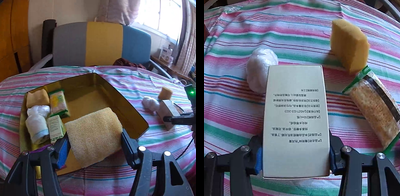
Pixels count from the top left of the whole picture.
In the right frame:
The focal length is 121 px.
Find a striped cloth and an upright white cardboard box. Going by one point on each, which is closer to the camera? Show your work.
Striped cloth: pixel (393, 55), depth ≈ 19.0 cm
Upright white cardboard box: pixel (296, 119), depth ≈ 9.1 cm
Compare the depths: 9.1 < 19.0
Closer to the camera: upright white cardboard box
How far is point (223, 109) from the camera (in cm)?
14.6
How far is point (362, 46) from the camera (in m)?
0.11
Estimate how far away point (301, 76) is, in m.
0.11
